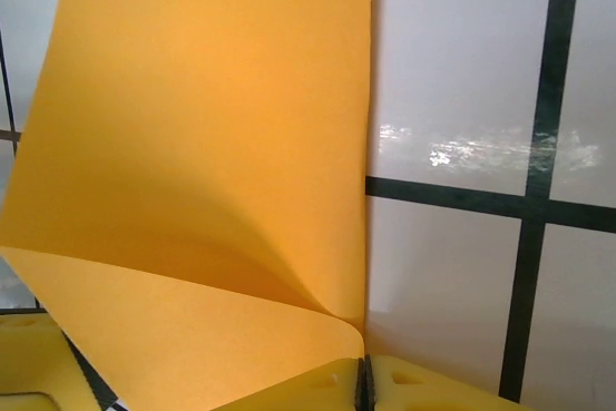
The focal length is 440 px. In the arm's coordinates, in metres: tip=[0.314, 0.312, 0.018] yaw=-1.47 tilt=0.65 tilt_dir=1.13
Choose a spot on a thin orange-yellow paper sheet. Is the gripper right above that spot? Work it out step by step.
Thin orange-yellow paper sheet: pixel (182, 223)
Spot straight below the gripper: (377, 370)
Error right in the image ≈ -0.062 m
Error up in the image ≈ 0.029 m
Image right, in the arm's axes = (cos(yaw), sin(yaw)) = (cos(-1.47), sin(-1.47)) = (0.101, -0.995)
Image up, in the arm's axes = (-sin(yaw), cos(yaw)) = (0.995, 0.101)
Move = error right × image right + error up × image up = -0.062 × (0.101, -0.995) + 0.029 × (0.995, 0.101) = (0.023, 0.065) m
Target = tip + move = (0.314, 0.312) + (0.023, 0.065) = (0.337, 0.377) m
Distance to move = √(0.023² + 0.065²) = 0.069 m
Lined up (within 0.02 m)? 0.069 ≥ 0.02, so no
